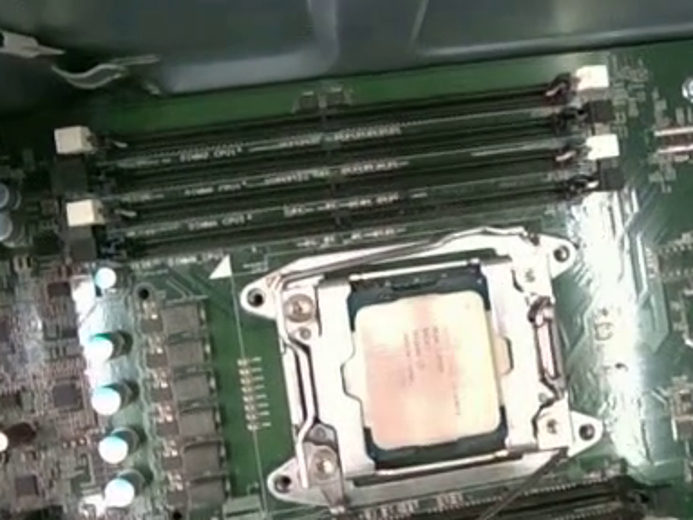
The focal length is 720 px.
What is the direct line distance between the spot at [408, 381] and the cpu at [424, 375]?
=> 0.5 centimetres
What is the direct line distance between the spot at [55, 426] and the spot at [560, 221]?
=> 16.2 centimetres
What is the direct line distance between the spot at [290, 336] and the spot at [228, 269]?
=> 2.7 centimetres
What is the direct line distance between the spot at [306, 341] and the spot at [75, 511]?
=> 8.3 centimetres
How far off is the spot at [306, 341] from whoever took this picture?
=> 21.5 centimetres
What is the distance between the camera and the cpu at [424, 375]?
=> 20.9 centimetres
